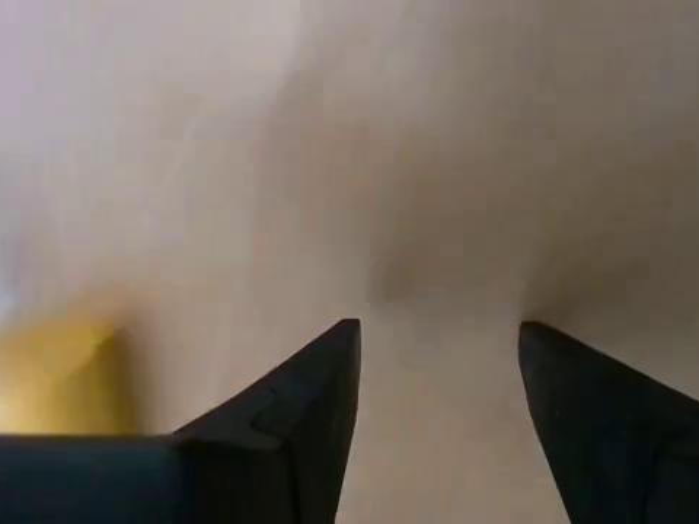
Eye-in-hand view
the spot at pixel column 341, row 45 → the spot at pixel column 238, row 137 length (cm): 3
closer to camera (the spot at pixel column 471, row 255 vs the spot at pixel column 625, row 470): spot at pixel column 625, row 470
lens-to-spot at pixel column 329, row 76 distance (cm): 9
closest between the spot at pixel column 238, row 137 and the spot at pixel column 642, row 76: spot at pixel column 642, row 76
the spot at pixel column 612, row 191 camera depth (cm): 8
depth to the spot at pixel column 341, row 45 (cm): 9
